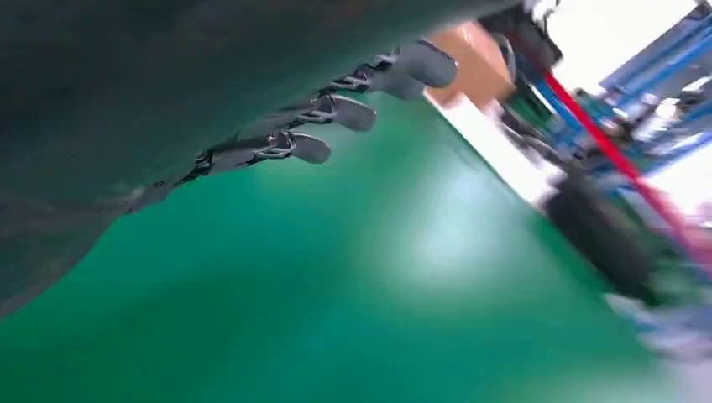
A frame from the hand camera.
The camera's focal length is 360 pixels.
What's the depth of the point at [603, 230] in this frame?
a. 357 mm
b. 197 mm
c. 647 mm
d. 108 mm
c
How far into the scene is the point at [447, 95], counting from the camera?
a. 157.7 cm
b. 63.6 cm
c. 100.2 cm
b
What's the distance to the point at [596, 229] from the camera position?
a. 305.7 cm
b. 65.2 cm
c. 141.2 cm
b
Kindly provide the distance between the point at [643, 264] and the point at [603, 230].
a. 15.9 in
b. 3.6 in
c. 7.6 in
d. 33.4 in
b
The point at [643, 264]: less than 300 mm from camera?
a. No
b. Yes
a
